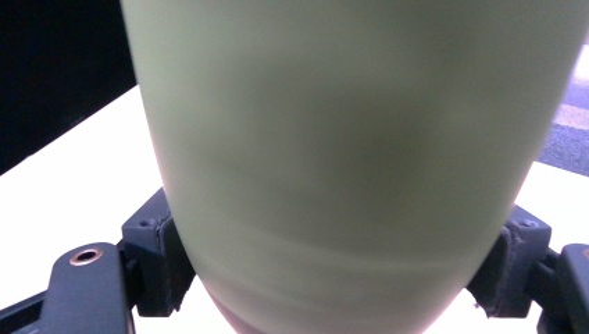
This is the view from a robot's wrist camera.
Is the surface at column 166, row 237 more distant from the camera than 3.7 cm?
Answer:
yes
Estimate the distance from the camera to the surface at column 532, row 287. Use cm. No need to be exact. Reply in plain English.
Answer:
Roughly 7 cm from the viewpoint.
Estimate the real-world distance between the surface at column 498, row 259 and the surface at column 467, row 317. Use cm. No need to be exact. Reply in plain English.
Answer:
About 24 cm.
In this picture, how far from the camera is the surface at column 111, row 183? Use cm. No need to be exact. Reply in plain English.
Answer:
Depth: 39 cm.
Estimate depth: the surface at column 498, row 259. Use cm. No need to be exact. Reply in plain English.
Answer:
Depth: 7 cm.
